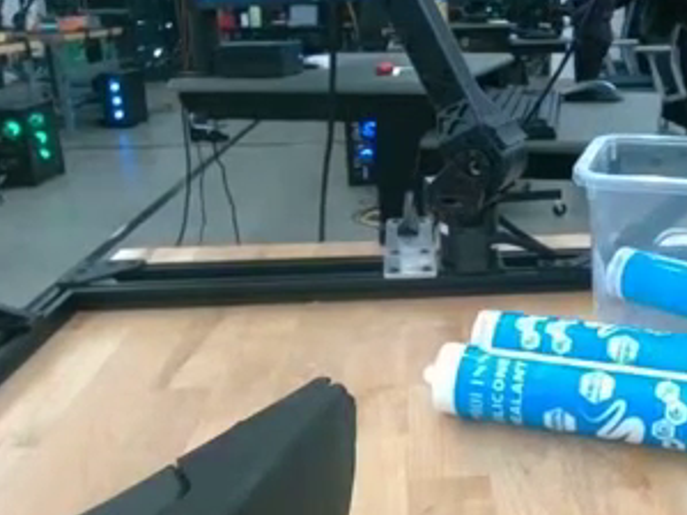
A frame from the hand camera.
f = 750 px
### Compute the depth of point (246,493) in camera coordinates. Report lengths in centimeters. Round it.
7

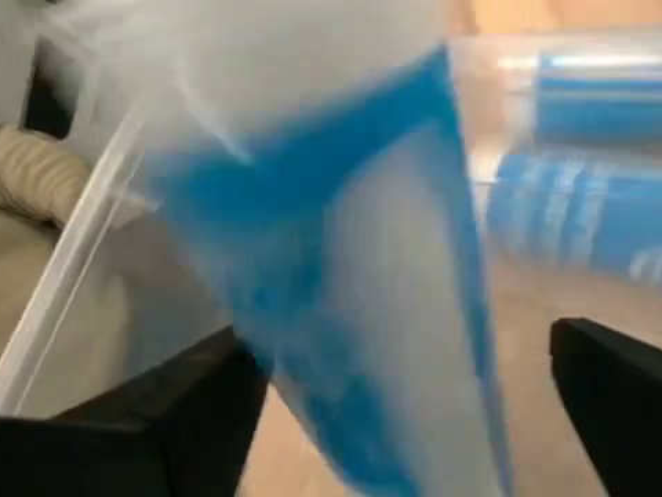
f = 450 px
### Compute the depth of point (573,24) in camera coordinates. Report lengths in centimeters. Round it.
25

